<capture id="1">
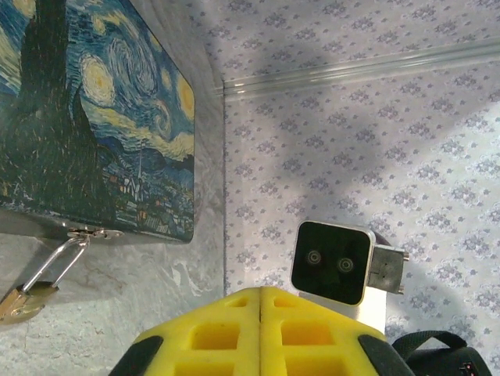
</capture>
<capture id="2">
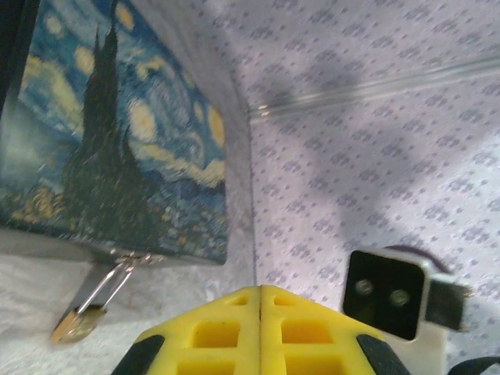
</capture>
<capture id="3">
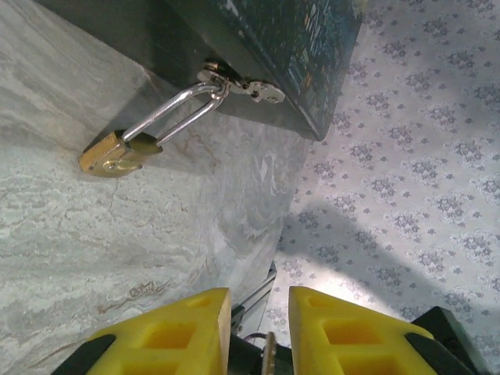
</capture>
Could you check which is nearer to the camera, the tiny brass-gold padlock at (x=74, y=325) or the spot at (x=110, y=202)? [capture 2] the spot at (x=110, y=202)
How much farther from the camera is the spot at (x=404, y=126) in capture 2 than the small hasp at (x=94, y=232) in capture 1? 59.6 centimetres
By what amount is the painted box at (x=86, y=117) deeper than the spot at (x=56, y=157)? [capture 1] ~2.4 centimetres
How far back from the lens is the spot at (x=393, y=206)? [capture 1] ~72.8 centimetres
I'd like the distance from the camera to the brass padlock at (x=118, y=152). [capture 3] ~13.4 centimetres
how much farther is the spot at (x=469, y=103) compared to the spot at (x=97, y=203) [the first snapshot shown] ~57.5 centimetres
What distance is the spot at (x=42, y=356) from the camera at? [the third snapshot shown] ~15.8 centimetres
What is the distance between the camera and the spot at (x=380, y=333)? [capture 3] ~6.3 centimetres
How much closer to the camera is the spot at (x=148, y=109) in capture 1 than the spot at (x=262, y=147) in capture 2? 64.4 centimetres
